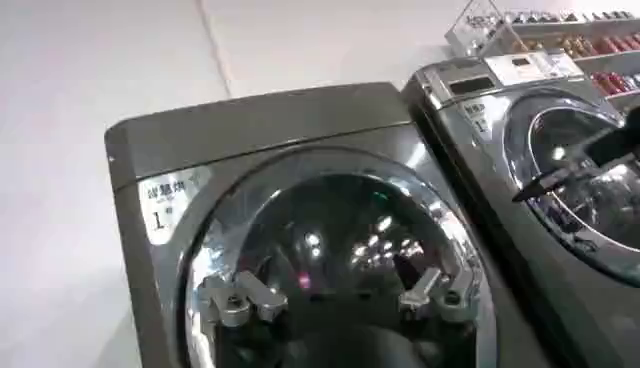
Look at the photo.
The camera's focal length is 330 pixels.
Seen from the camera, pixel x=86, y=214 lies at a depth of 137.4 centimetres.
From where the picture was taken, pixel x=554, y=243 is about 73.0 centimetres away.
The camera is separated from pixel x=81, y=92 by 163.1 centimetres.
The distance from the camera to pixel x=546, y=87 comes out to 97.2 centimetres.
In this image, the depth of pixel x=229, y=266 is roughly 54.1 centimetres.
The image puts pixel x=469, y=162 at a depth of 82.1 centimetres.
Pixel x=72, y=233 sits 132.9 centimetres from the camera.
